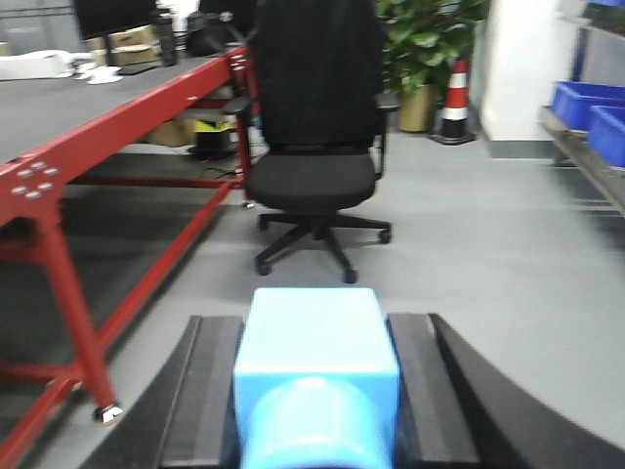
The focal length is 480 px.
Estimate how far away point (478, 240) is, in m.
2.066
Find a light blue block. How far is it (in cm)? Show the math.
Position in the image: (317, 370)
Edges: (234, 378), (398, 378)
Size in pixels = 398 - 234 = 164 px
Real size ≈ 2.9 cm
Depth = focal length * real size / size in pixels = 480 * 2.9 / 164 = 8.5 cm
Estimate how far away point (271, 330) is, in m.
0.096
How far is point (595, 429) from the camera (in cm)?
124.5
